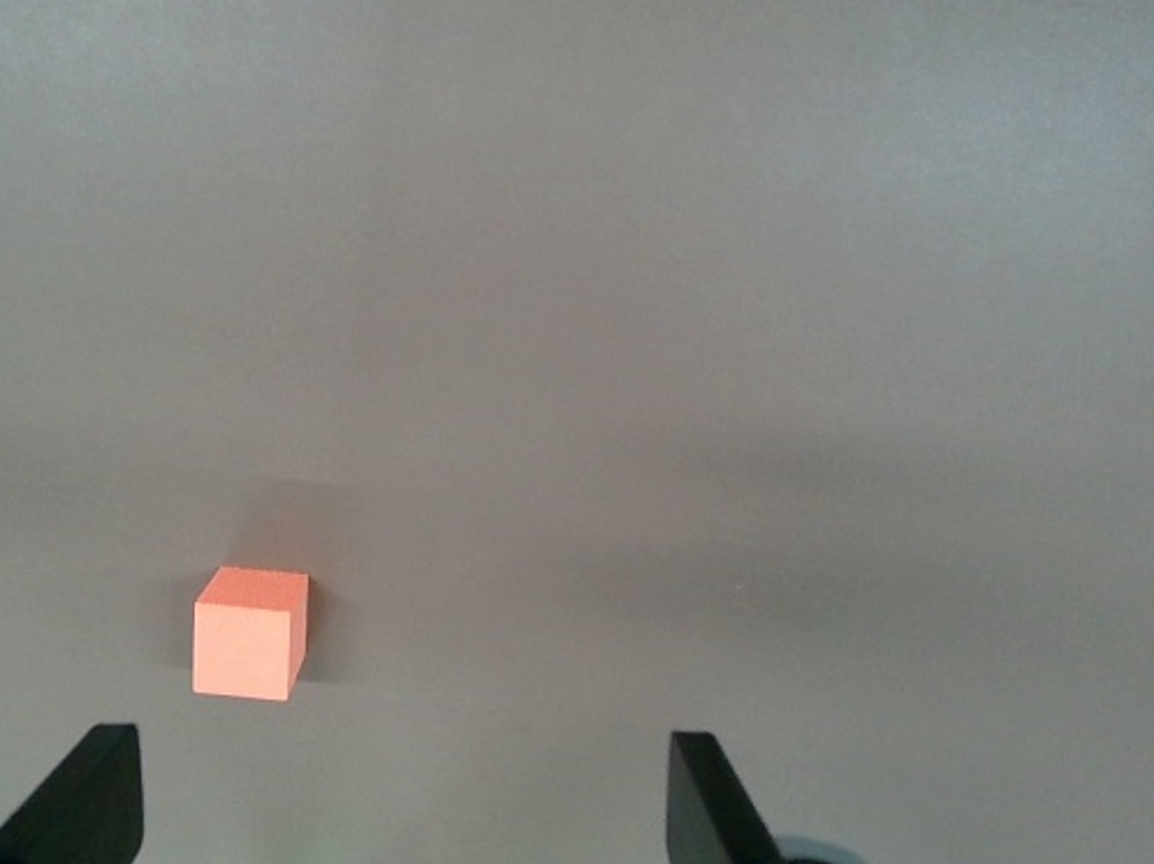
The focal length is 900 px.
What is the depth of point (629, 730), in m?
0.638
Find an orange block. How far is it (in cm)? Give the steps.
Location: (246, 612)
Edge pixels: (245, 695), (254, 571)
Apparent size = sqrt((254 - 245)**2 + (695 - 571)**2) = 124 px
Physical size ~ 8.0 cm
Depth = focal length * physical size / apparent size = 900 * 8.0 / 124 = 58.1 cm
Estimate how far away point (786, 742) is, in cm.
63.9
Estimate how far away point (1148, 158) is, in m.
0.539
